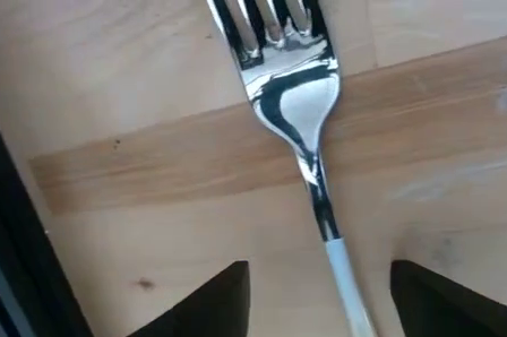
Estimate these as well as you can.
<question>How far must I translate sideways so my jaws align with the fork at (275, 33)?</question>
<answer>left 12 mm</answer>
